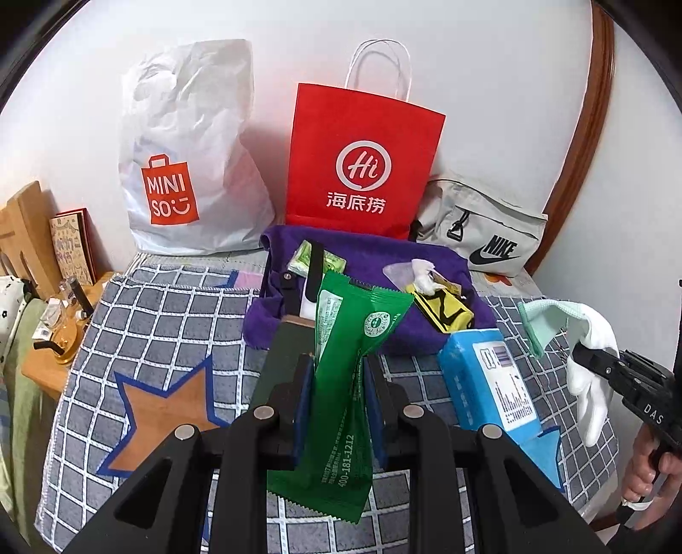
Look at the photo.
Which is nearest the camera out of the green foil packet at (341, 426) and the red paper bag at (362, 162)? green foil packet
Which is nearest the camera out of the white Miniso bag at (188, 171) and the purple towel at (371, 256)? white Miniso bag
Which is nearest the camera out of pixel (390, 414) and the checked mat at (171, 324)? pixel (390, 414)
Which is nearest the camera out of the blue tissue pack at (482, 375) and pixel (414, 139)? blue tissue pack at (482, 375)
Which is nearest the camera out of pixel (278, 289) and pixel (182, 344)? pixel (182, 344)
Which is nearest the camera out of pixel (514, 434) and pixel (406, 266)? pixel (514, 434)
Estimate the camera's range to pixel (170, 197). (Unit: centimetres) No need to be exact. 28
